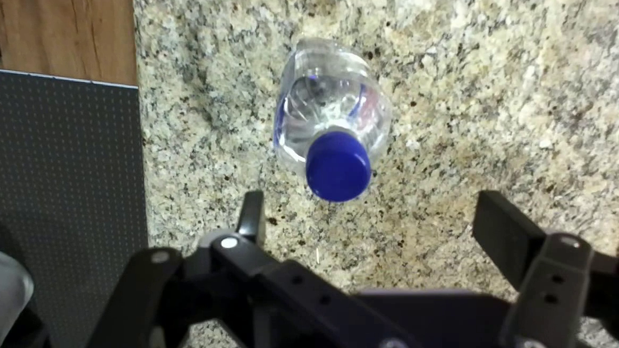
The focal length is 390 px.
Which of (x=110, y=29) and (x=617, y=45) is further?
(x=110, y=29)

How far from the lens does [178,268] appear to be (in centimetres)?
10.3

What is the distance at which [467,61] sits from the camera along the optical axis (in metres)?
0.333

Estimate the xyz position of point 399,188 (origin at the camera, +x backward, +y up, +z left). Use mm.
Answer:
(-393, -15, -90)

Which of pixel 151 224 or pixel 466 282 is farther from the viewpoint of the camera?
pixel 466 282

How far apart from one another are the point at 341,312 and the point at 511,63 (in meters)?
0.326

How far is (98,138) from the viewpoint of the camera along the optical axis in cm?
128.4

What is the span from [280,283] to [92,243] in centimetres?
165.2

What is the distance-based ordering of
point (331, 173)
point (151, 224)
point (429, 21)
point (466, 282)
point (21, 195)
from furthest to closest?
point (21, 195), point (466, 282), point (151, 224), point (429, 21), point (331, 173)

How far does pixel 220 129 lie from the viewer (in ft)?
1.180

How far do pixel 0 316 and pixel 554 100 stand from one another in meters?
1.802

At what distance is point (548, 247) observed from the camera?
0.381 ft

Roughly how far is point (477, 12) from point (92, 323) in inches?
76.76

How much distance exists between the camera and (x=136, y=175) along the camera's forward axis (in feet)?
4.435

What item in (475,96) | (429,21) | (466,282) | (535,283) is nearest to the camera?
(535,283)

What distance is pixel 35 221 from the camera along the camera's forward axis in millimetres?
1441

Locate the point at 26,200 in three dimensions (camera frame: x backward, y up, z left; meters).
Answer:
(-1.394, -0.095, 1.030)

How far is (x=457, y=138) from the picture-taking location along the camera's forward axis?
0.367 meters

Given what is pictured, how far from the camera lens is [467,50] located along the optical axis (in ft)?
1.079

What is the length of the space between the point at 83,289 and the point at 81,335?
0.299m

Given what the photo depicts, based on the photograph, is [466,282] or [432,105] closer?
[432,105]

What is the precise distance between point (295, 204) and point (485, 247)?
259 millimetres

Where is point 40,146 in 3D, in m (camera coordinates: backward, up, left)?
(-1.296, 0.092, 0.910)
